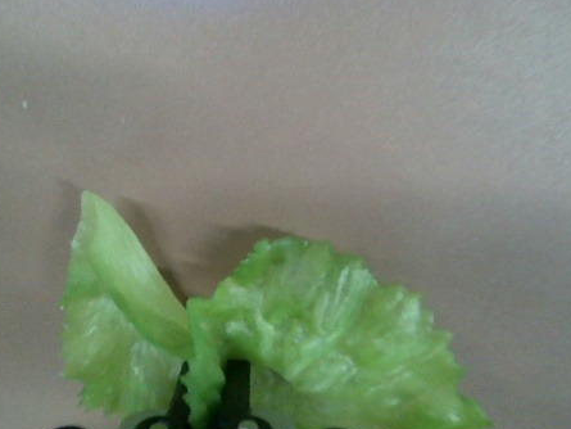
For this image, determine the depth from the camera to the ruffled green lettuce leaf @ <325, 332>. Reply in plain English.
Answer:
The camera's distance to the ruffled green lettuce leaf @ <325, 332> comes out to 15.2 centimetres.
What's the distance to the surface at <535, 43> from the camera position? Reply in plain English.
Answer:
The camera's distance to the surface at <535, 43> comes out to 14.5 centimetres.
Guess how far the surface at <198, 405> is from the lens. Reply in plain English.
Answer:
The picture puts the surface at <198, 405> at a depth of 13.5 centimetres.
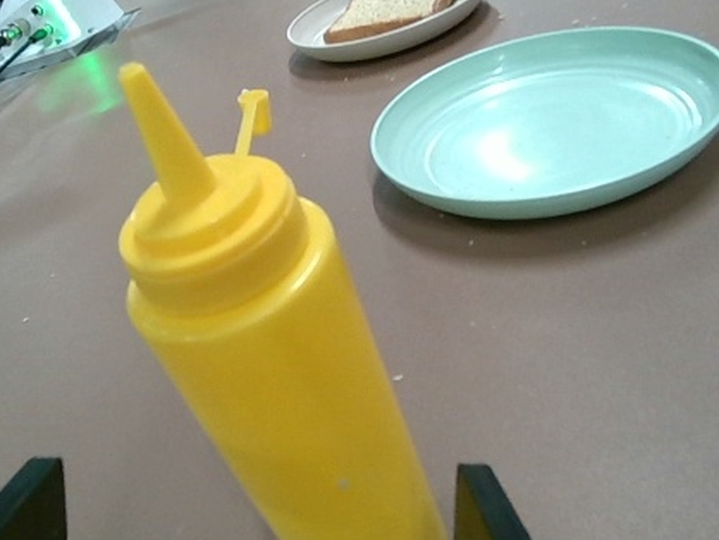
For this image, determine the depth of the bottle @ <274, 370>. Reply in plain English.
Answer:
The camera's distance to the bottle @ <274, 370> comes out to 13.7 centimetres.
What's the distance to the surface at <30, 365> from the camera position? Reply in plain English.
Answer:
The camera's distance to the surface at <30, 365> comes out to 37.3 centimetres.
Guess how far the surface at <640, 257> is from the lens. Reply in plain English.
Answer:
The picture puts the surface at <640, 257> at a depth of 30.6 centimetres.
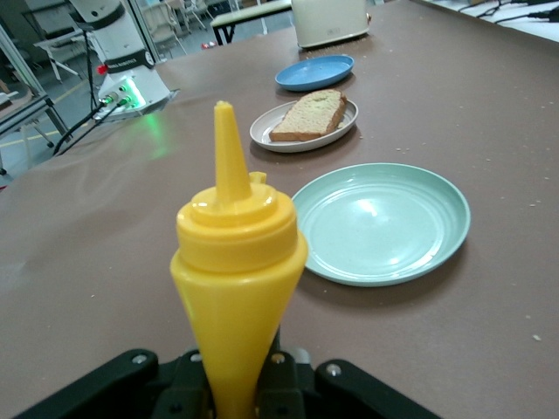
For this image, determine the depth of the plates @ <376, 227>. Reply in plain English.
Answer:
The camera's distance to the plates @ <376, 227> comes out to 38.0 centimetres.
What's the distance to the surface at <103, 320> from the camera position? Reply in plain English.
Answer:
The camera's distance to the surface at <103, 320> comes out to 37.1 centimetres.
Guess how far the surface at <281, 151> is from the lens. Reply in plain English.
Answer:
The picture puts the surface at <281, 151> at a depth of 57.1 centimetres.
